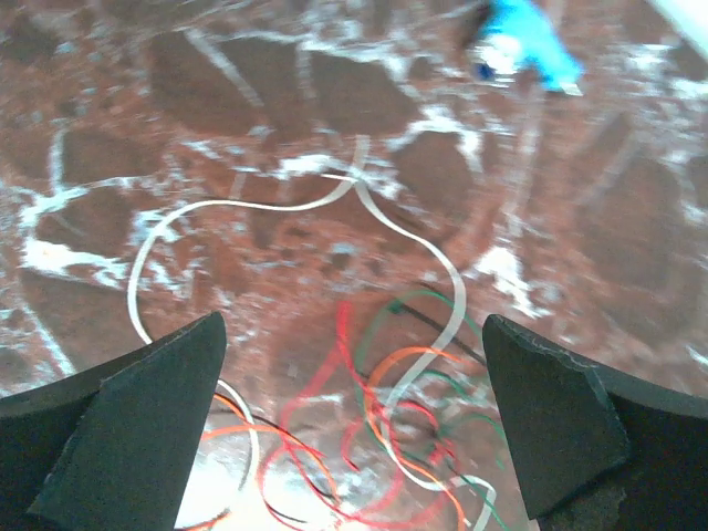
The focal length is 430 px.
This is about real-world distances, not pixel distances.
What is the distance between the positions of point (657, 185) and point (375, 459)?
36.3 centimetres

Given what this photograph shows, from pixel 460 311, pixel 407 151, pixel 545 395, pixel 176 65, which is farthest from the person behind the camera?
pixel 460 311

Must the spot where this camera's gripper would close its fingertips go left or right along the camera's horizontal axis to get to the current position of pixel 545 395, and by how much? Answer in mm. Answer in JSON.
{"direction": "right", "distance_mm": 52}

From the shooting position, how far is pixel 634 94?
0.390 metres

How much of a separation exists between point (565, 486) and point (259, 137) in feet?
0.802

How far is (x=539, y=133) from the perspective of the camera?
1.156 ft

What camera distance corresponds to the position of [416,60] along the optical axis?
30.8cm

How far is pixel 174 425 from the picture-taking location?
0.109 metres

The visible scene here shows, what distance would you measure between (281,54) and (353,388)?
0.747 ft

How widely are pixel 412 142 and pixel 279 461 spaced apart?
9.43 inches

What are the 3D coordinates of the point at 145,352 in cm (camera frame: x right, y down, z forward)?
(-5.2, 2.1, 10.6)

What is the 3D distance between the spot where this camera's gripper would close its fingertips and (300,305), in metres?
0.141

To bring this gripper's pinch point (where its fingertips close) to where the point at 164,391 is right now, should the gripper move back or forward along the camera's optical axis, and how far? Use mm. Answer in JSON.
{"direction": "back", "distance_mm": 46}

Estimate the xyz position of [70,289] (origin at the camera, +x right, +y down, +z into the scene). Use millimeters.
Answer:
(-159, 12, 239)

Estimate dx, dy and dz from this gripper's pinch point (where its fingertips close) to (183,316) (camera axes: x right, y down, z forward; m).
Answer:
(-0.098, 0.012, 0.112)

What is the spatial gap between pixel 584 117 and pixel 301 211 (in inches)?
10.43

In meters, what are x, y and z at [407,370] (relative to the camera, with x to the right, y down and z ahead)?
(0.039, 0.076, 0.320)

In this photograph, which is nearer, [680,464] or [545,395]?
[680,464]

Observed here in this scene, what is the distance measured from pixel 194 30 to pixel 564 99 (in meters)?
0.292

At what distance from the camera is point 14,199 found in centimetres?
22.7

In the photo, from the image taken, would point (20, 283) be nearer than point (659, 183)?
Yes

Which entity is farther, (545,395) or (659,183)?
(659,183)

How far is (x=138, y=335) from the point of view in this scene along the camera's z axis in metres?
0.253

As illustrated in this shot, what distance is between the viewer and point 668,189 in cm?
41.4

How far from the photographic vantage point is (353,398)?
30.6cm

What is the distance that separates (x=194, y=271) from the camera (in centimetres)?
26.2

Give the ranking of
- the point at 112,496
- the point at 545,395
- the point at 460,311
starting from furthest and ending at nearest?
the point at 460,311 → the point at 545,395 → the point at 112,496
